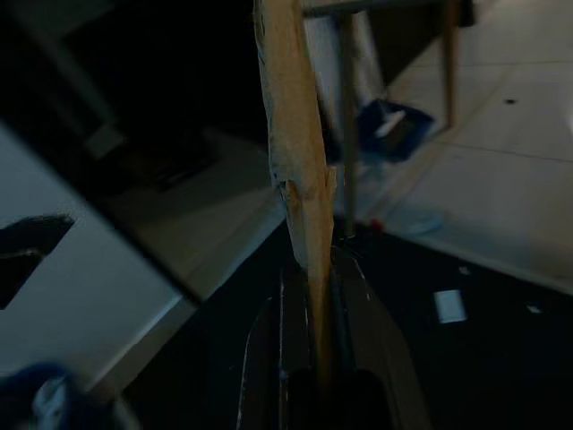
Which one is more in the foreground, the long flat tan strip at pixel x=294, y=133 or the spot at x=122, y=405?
the long flat tan strip at pixel x=294, y=133

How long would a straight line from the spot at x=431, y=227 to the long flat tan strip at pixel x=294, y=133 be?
103.2 centimetres

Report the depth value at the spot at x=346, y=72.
80.1 centimetres

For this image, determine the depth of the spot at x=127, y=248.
94.0 centimetres

